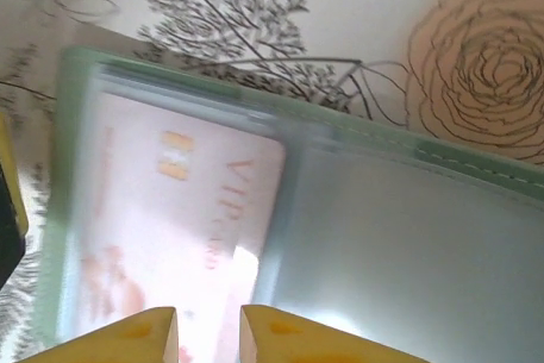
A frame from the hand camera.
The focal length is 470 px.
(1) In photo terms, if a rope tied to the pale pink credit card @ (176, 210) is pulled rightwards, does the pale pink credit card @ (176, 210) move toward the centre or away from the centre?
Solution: Toward the centre
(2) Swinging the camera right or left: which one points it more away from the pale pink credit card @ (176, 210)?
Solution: Right
